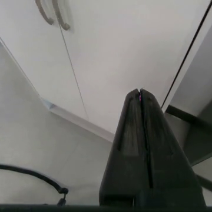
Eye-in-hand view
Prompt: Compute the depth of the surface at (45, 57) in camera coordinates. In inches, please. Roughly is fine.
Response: around 24in

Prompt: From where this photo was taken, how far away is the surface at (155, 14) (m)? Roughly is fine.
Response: around 0.32m

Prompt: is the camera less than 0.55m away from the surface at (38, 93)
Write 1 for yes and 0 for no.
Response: 0

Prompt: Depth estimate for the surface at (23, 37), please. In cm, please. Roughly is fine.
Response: around 58cm

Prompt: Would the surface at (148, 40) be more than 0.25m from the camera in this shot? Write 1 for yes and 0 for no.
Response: 1

